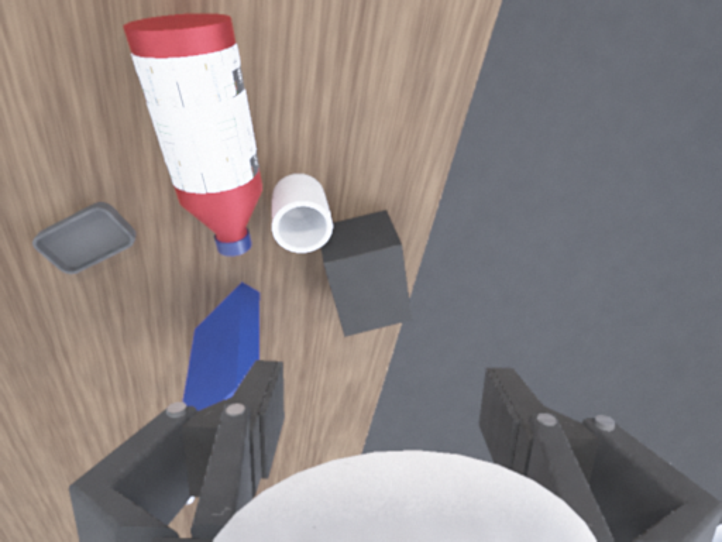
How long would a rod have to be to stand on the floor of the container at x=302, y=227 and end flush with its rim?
5.0 centimeters
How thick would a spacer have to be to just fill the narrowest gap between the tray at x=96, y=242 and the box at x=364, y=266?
16.4 centimeters
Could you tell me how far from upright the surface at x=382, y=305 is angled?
90 deg
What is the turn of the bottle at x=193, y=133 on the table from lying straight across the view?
88 deg
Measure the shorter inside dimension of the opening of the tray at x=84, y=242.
4.0 centimeters
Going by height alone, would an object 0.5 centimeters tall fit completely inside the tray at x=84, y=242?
Yes
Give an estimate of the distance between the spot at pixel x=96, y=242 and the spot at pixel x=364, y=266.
24.2 centimeters
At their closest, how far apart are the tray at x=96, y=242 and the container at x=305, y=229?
12.6 centimeters
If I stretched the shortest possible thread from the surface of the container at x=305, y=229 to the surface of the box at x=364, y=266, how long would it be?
1.1 centimeters
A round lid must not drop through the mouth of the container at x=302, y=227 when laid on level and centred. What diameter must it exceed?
4.2 centimeters
